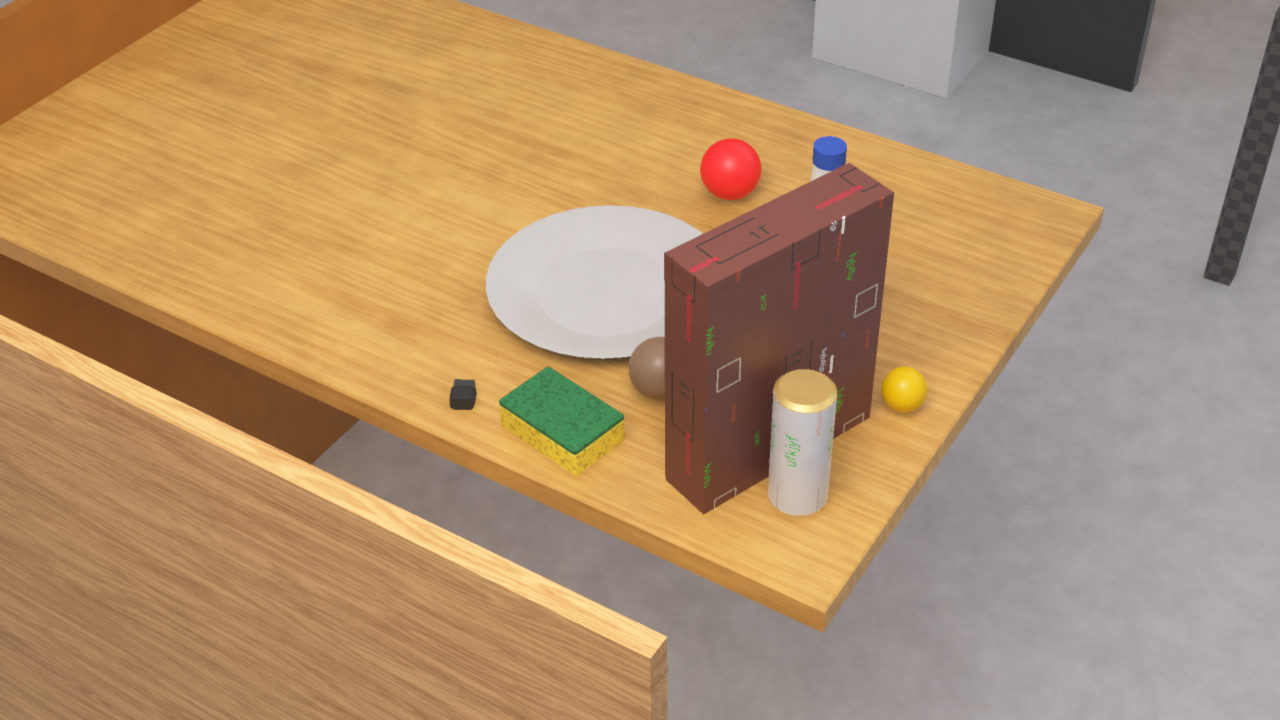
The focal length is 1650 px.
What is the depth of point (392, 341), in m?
1.637
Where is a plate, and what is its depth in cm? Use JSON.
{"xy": [586, 279], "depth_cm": 169.9}
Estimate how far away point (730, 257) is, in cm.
130.9
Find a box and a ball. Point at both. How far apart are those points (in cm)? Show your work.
Box: pixel (770, 325), depth ≈ 136.4 cm
Ball: pixel (730, 169), depth ≈ 175.7 cm
Offset in the image plane ≈ 17.5 cm
Depth offset = 175.7 − 136.4 = 39.3 cm
Distance = √(offset in the image plane² + depth offset²) = √(17.5² + 39.3²) = 43.0 cm
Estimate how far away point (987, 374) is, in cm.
159.0
